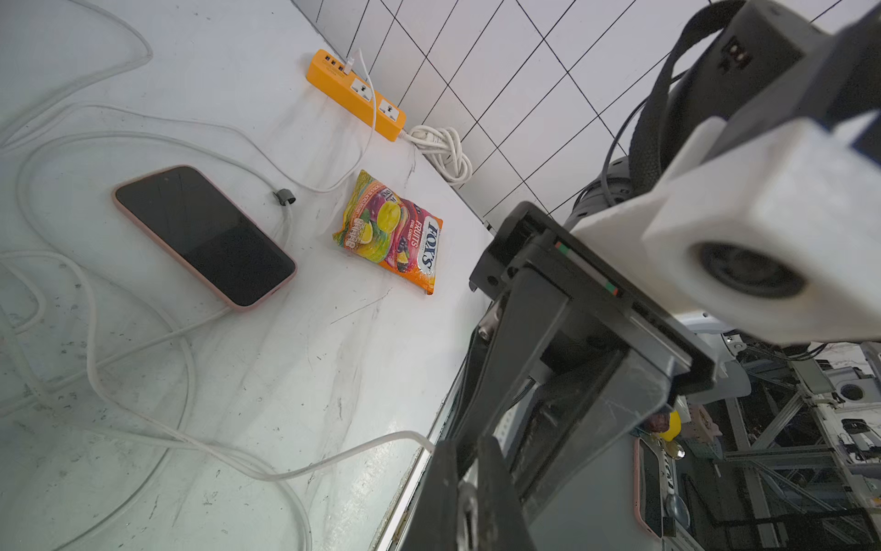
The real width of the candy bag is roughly 14.2 cm.
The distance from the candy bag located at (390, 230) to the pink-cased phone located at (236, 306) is 19.6 cm.
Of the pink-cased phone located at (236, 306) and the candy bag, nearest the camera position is the pink-cased phone.
